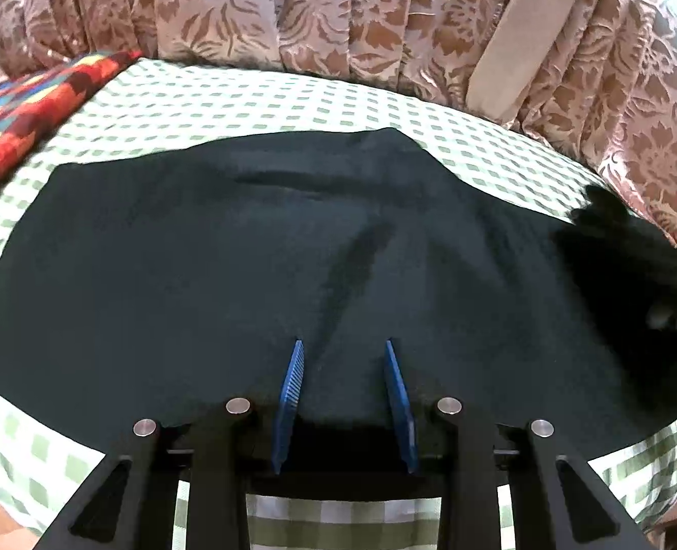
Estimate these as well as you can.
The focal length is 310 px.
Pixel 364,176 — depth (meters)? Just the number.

0.204

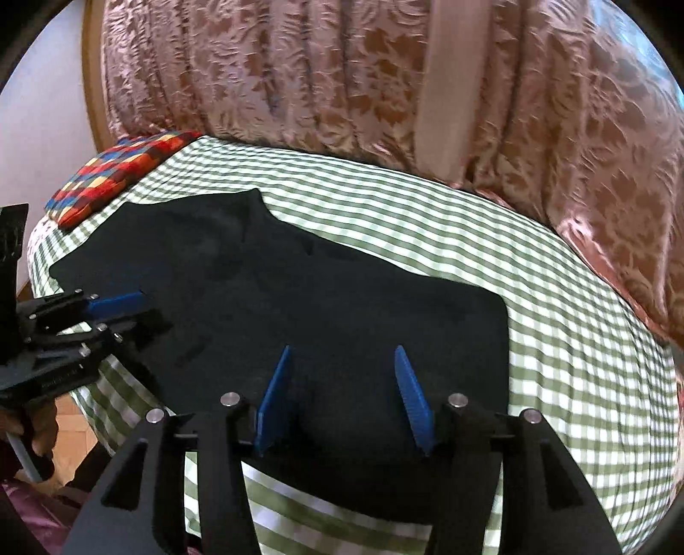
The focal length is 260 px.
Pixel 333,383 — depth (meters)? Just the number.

0.161

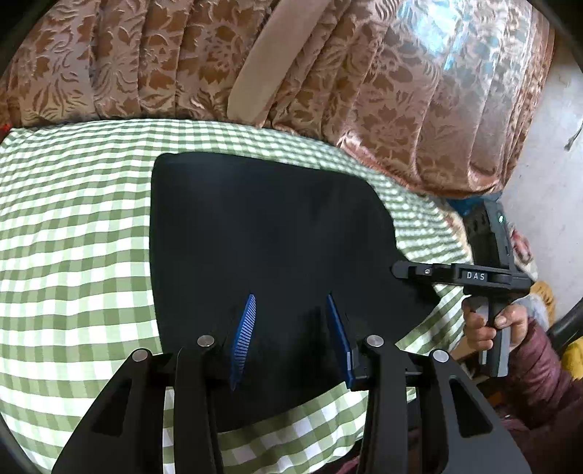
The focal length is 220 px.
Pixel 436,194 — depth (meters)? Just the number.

0.682

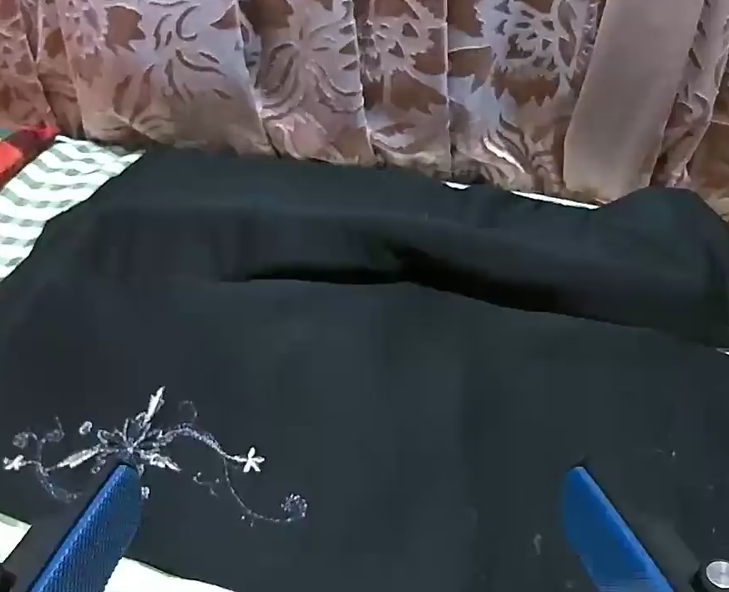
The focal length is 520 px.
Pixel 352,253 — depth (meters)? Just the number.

0.317

